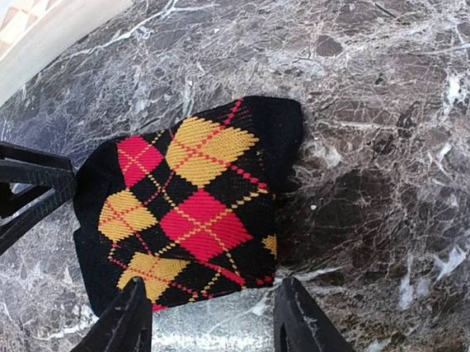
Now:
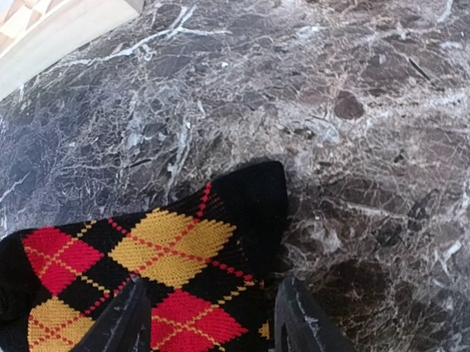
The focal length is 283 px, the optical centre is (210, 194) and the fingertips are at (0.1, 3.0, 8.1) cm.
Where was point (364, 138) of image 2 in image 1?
[345, 69]
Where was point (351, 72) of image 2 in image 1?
[327, 20]
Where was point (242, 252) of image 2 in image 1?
[260, 163]
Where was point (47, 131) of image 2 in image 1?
[54, 118]
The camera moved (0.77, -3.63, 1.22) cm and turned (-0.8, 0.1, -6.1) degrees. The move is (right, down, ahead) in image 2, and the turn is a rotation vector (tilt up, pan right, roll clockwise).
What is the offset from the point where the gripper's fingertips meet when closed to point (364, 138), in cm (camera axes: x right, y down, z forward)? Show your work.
Match in image 1: (345, 69)
Lens distortion: too large to triangulate
Depth ≈ 12.2 cm
Right of the camera ≈ 7.5 cm
Down from the camera ≈ -2.7 cm
From the fingertips = (right, down, depth) - fingertips = (7.5, -2.7, 12.2) - (0.1, 3.0, 8.1) = (7.4, -5.7, 4.1) cm
Between the fingers? no
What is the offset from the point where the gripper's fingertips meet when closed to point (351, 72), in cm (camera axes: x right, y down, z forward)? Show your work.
Match in image 1: (327, 20)
Lens distortion: too large to triangulate
Depth ≈ 12.9 cm
Right of the camera ≈ 7.6 cm
Down from the camera ≈ -6.5 cm
From the fingertips = (right, down, depth) - fingertips = (7.6, -6.5, 12.9) - (0.1, 3.0, 8.1) = (7.5, -9.5, 4.8) cm
Between the fingers? no
